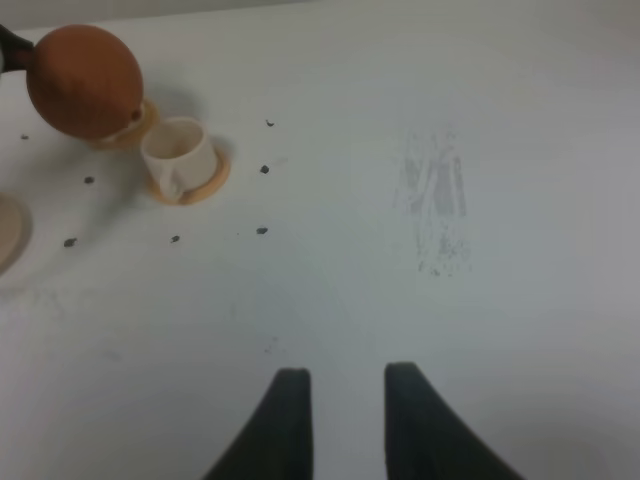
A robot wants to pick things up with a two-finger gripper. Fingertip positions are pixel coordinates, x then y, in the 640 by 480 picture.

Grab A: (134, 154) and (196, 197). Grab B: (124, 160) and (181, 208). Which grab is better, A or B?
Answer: A

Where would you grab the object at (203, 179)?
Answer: [[138, 180], [227, 150]]

